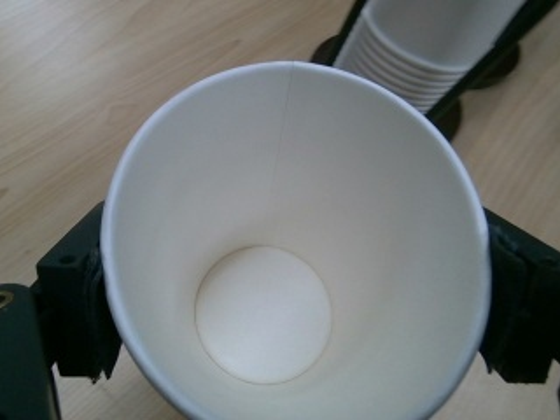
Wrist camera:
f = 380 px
1. Find out if the point at 543,221 is farther than 0.4 m from the camera
A. No B. Yes
A
2. What depth does the camera see the point at 452,72 at?
A. 0.204 m B. 0.112 m
A
3. Which is closer to the camera if you compare the point at 91,165 and the point at 492,147?
A. the point at 91,165 B. the point at 492,147
A
4. the point at 48,146 further than 0.3 m from cam
A. No B. Yes
A
5. the depth at the point at 550,23?
A. 0.172 m B. 0.361 m
B
6. the depth at the point at 536,172?
A. 0.574 m B. 0.271 m C. 0.394 m
B
7. Using depth, how far is the point at 536,172 from the point at 492,147?
A. 0.032 m B. 0.059 m
A
